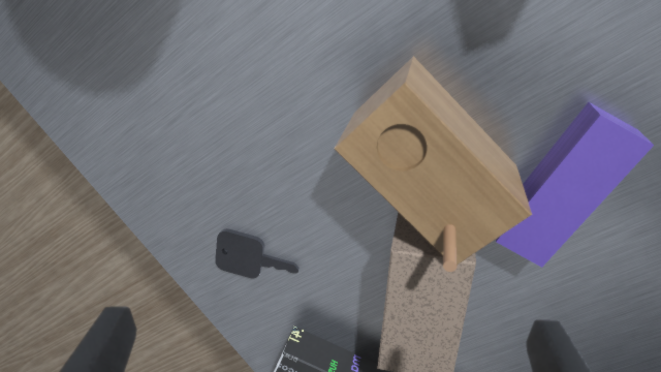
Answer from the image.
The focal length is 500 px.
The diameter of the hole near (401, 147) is 18 mm.
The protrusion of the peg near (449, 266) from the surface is 25 mm.
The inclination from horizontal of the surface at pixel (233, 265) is 0 degrees.
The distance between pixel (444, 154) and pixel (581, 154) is 62 mm.
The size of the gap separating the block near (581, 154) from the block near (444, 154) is 8 mm.
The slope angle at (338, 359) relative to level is 90 degrees.
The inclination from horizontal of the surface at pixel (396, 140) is 0 degrees.
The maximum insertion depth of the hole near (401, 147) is 3 mm.
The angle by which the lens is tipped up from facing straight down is 28 degrees.
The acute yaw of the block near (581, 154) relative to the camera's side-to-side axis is 63 degrees.
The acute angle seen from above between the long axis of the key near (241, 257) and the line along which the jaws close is 9 degrees.
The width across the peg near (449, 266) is 5 mm.
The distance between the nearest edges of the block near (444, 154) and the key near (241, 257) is 85 mm.
